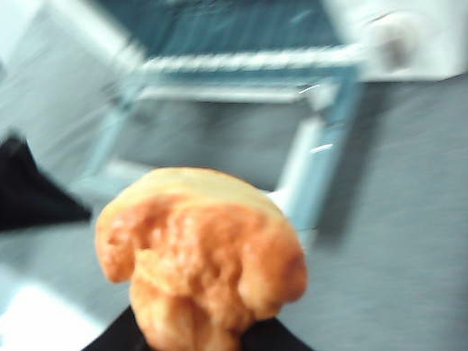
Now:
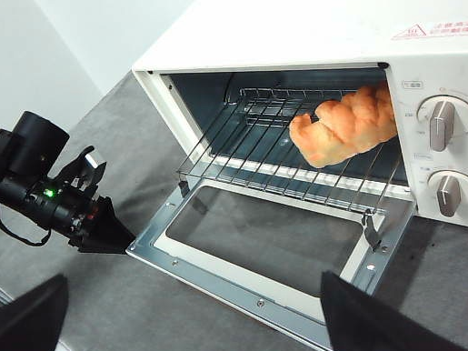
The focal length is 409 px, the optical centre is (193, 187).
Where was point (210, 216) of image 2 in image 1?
[156, 130]
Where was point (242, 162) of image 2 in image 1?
[179, 60]
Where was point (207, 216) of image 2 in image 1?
[153, 131]
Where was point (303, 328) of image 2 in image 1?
hidden
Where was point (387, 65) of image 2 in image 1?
out of view
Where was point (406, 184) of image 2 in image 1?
[347, 44]
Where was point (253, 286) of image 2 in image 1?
hidden
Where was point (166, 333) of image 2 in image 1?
hidden
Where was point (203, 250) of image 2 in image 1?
[154, 167]
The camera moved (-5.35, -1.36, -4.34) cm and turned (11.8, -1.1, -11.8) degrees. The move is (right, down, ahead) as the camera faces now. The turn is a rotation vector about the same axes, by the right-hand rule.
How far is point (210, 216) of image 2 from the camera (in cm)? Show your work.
Same point in image 1: (156, 130)
Lens distortion: small
With the camera's turn undone = (156, 130) rotated by (-11.8, 1.1, 11.8) degrees = (168, 209)
Disparity in x = 168 − 210 = -42 px
Pixels from centre = 168 − 193 = -25 px
Depth = (focal length × move right − pixels from centre × move ahead) ÷ disparity = (409 × (-5.35) − (-25) × (-4.34)) ÷ (-42) = (-2188.15 − 108.5) ÷ (-42) = -2296.65 ÷ (-42) = 54.7 cm
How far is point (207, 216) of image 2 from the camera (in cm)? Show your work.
Same point in image 1: (153, 131)
Lens distortion: small
With the camera's turn undone = (153, 131) rotated by (-11.8, 1.1, 11.8) degrees = (165, 209)
Disparity in x = 165 − 207 = -42 px
Pixels from centre = 165 − 193 = -28 px
Depth = (focal length × move right − pixels from centre × move ahead) ÷ disparity = (409 × (-5.35) − (-28) × (-4.34)) ÷ (-42) = (-2188.15 − 121.52) ÷ (-42) = -2309.67 ÷ (-42) = 55.0 cm
